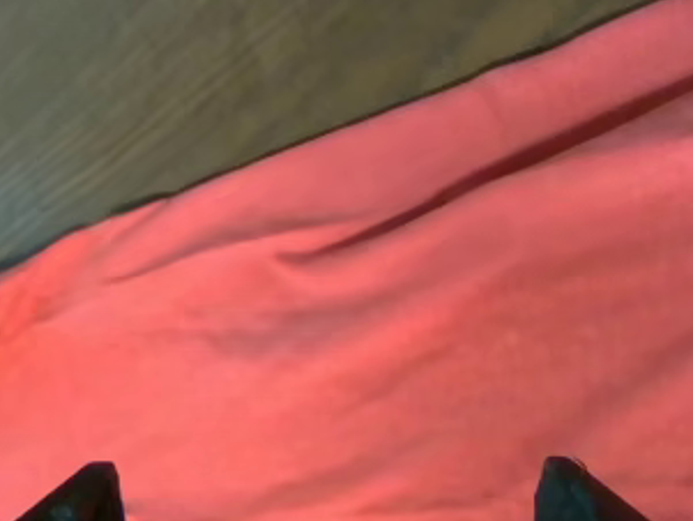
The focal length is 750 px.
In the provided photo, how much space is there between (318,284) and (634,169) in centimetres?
12.0

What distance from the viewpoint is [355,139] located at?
278 millimetres

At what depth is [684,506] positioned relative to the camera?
0.232m

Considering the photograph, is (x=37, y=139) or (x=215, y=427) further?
(x=37, y=139)

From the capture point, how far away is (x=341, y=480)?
28.8cm

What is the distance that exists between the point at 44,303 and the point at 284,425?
141 millimetres

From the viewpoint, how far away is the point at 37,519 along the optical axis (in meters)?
0.075

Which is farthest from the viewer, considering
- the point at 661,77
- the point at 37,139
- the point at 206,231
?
the point at 37,139

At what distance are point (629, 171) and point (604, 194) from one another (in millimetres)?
10

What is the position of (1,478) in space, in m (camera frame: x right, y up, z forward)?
(-0.179, -0.112, 0.382)

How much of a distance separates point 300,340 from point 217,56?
121mm

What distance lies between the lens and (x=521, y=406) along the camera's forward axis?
0.255 m

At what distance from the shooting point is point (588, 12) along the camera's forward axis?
238mm

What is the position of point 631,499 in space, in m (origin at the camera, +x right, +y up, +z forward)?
(0.090, -0.075, 0.240)

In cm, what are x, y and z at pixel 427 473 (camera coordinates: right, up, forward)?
(2.9, -7.7, 27.2)

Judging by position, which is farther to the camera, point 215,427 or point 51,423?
point 51,423

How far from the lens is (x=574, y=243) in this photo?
24.4 cm

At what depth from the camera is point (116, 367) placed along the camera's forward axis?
339 millimetres

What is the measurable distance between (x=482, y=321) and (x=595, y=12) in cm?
10.7

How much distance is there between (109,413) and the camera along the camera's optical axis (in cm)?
34.3

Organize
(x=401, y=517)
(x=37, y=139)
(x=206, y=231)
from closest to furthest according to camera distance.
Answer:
(x=401, y=517), (x=206, y=231), (x=37, y=139)

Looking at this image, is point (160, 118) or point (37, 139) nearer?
point (160, 118)

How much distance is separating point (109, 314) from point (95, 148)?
77mm
